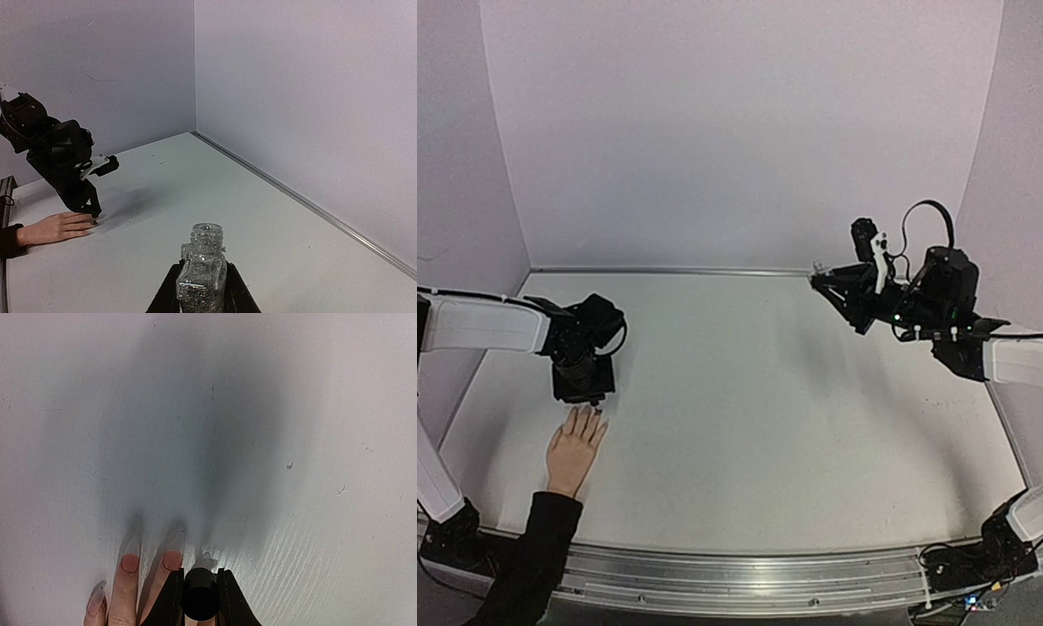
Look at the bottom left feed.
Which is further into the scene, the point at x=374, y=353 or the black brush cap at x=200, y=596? point at x=374, y=353
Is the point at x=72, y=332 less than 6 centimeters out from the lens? no
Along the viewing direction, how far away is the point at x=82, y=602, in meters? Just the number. 0.130
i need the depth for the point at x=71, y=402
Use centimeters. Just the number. 12.1
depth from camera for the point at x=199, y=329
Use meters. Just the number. 0.119
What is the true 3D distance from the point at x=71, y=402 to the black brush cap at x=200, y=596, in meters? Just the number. 0.131
